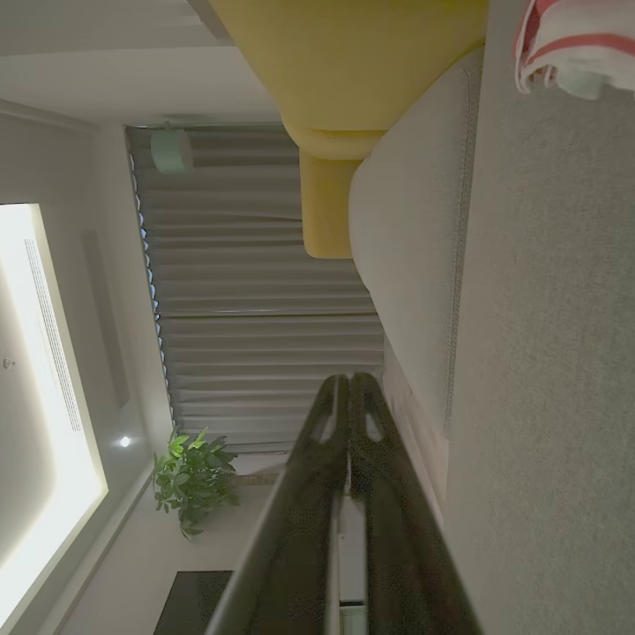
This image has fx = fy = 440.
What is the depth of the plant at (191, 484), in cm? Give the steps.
True size ≈ 60.5 cm
Edge pixels: (154, 487), (231, 481)
Size in pixels = √((231 − 154)² + (487 − 481)²) = 77 px
Distance from the camera = focal length × true size / size in pixels = 440 × 60.5 / 77 = 345.7 cm
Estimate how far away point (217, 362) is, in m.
3.988
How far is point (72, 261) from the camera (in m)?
3.090
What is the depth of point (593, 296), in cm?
19.4
